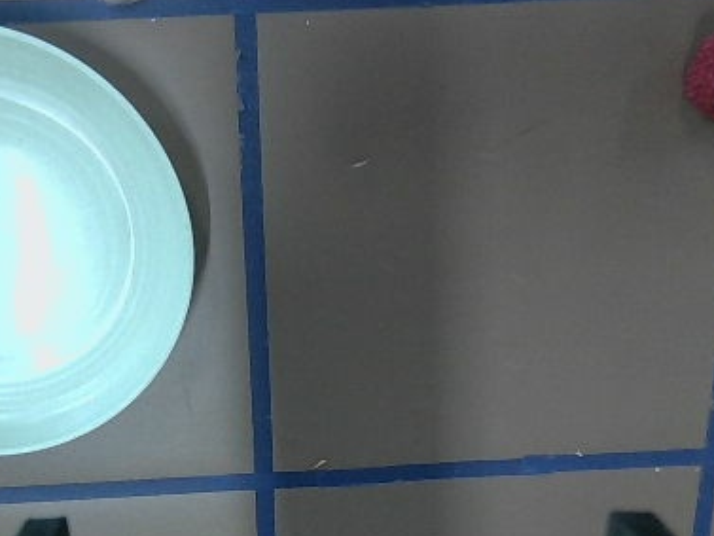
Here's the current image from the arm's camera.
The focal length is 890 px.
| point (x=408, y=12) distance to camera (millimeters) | 407 |
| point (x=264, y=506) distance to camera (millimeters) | 464 |
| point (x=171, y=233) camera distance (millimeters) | 403 |
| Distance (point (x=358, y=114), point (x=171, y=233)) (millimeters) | 103 |
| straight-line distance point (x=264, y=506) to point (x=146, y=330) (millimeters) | 122 |
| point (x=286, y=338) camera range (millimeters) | 441 |
